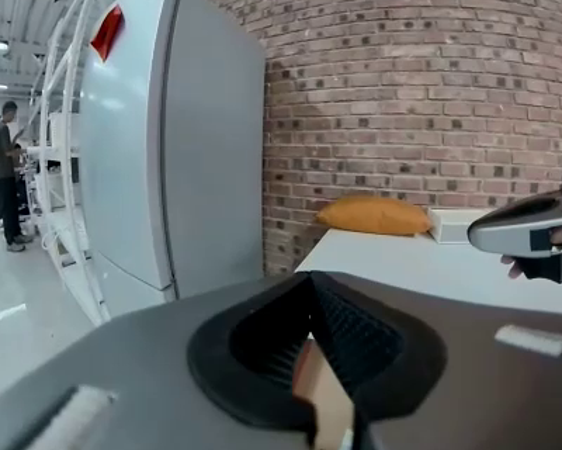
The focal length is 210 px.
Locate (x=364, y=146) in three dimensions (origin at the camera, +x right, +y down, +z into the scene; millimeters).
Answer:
(329, -301, 748)

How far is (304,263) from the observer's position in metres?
0.562

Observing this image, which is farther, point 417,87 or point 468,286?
point 417,87

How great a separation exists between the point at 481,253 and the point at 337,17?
106.4cm

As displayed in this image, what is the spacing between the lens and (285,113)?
2.776 feet

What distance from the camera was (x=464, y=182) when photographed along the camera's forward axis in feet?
2.028

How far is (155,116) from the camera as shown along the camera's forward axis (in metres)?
0.407

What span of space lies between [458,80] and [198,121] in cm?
93.2

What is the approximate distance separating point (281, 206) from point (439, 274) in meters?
0.708

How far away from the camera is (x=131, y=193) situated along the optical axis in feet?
1.543

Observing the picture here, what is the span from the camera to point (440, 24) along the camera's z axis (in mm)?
436

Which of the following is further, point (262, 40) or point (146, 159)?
point (262, 40)

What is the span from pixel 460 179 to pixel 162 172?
97.9 centimetres

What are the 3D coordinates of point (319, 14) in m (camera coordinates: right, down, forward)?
(0.143, -0.910, 0.626)

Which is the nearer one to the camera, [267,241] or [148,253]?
[148,253]

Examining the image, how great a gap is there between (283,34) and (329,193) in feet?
2.567

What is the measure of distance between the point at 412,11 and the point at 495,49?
14.93 inches

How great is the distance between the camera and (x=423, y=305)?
2.83 inches

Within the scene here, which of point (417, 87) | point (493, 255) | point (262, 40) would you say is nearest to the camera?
point (493, 255)

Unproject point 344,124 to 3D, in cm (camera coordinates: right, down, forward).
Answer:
(25.3, -39.8, 75.2)

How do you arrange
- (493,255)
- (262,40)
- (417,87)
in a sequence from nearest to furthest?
(493,255)
(417,87)
(262,40)

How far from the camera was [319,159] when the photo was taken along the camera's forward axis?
2.780ft

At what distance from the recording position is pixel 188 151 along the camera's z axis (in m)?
0.533
